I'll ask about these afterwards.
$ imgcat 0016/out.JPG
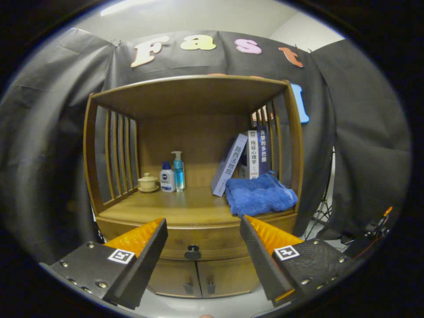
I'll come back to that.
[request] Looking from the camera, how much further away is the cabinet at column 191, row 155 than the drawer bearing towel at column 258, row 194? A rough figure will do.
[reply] 32 centimeters.
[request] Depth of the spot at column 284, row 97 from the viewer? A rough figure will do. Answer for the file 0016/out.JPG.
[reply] 33 centimeters.
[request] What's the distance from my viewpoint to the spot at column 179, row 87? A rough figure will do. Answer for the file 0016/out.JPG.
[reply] 31 centimeters.
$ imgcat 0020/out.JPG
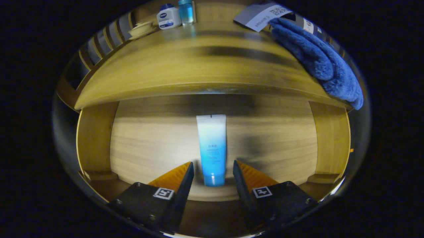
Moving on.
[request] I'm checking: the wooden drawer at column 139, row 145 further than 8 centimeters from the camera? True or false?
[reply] True.
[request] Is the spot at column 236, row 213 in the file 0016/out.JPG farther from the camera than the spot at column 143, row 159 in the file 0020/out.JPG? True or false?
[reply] True.
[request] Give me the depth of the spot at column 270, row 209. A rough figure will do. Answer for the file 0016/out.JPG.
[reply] 29 centimeters.
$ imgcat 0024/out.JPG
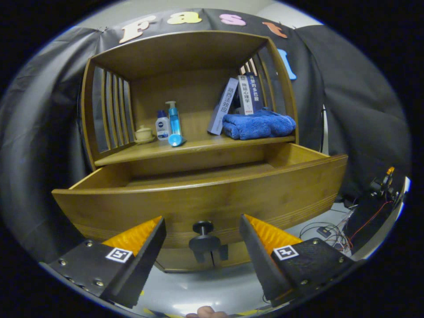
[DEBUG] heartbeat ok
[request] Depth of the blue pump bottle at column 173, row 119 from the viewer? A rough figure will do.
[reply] 54 centimeters.
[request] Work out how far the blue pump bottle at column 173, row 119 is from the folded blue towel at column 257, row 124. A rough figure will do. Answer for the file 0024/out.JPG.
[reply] 35 centimeters.
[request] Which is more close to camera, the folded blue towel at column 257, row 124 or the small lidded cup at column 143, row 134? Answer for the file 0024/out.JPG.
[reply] The folded blue towel.
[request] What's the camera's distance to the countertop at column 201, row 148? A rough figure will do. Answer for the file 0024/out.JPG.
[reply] 30 centimeters.
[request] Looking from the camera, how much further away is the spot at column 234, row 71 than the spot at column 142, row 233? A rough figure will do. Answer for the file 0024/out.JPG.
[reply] 49 centimeters.
